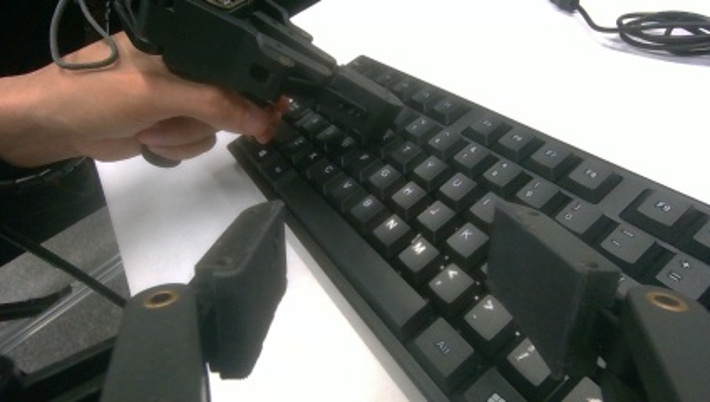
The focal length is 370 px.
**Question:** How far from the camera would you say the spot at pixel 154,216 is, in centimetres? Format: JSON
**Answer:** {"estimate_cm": 25}

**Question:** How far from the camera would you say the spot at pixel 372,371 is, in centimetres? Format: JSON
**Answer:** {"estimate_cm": 15}

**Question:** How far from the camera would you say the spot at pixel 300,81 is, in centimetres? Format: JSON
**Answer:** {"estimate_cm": 18}

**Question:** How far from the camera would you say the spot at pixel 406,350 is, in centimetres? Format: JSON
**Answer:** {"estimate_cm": 14}

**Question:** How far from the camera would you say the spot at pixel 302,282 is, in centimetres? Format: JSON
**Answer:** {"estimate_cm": 19}

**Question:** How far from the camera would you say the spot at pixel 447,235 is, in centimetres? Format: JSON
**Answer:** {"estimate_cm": 16}

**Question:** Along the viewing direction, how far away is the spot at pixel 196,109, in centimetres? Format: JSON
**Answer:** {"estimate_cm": 18}

